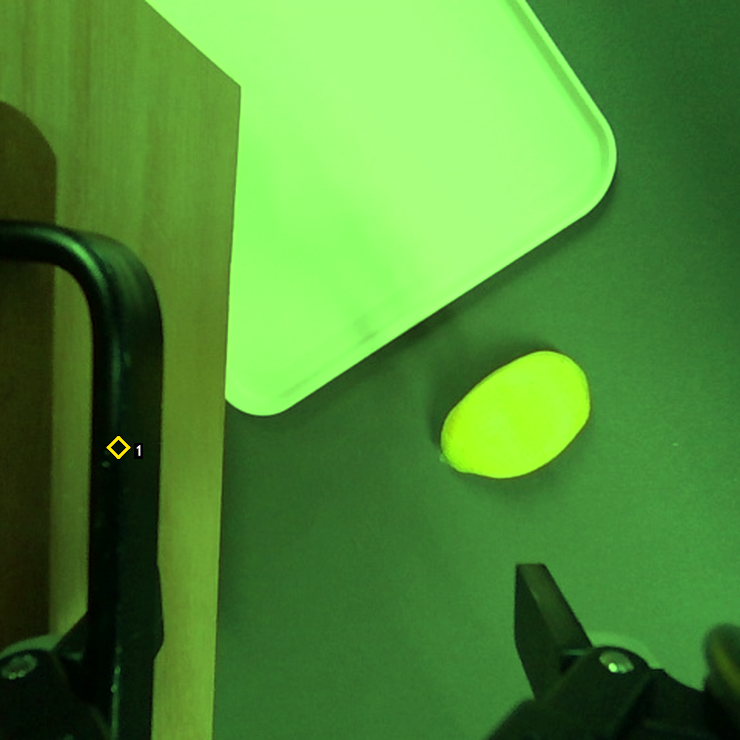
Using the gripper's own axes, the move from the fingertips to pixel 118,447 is 3.2 cm to the left, 4.8 cm up and 5.2 cm back.
